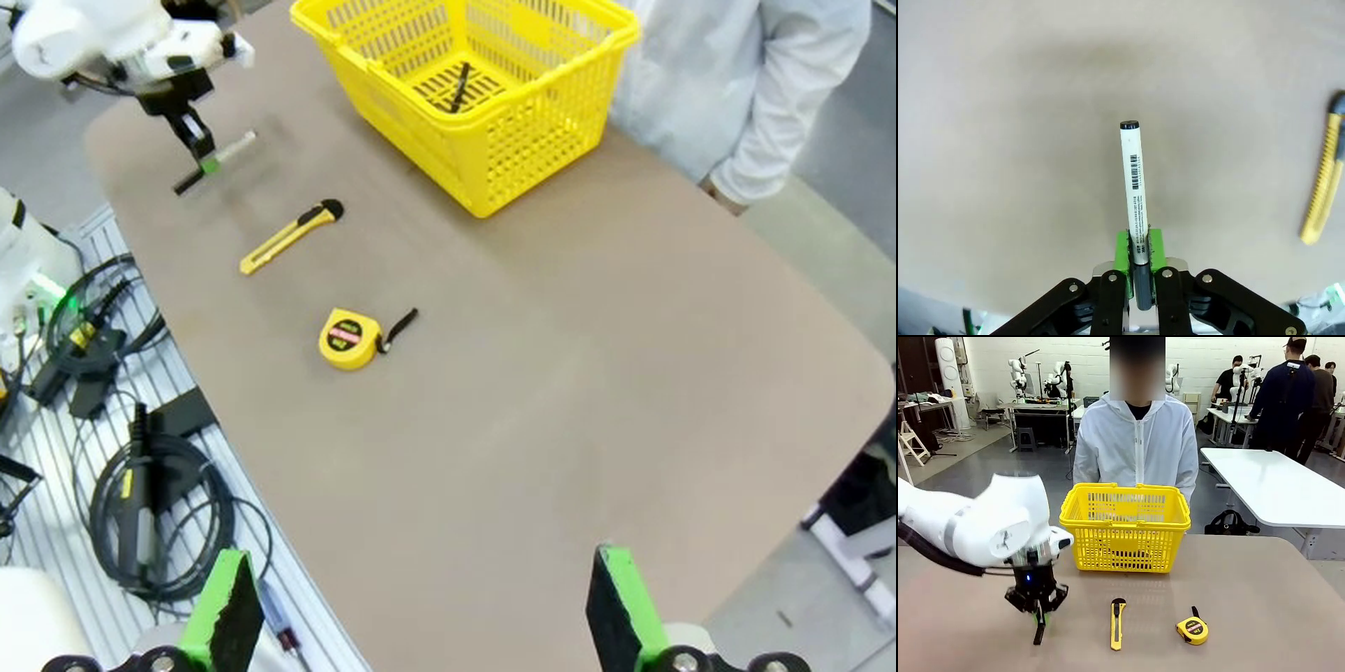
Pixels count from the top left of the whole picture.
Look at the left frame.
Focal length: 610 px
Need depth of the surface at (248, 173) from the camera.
800mm
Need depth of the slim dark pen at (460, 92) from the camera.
795mm
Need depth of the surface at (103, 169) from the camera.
878mm
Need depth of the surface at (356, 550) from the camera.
537mm
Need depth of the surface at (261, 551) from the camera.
691mm
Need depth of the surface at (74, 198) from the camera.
2300mm
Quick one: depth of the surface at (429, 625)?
494mm
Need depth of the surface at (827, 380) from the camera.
543mm
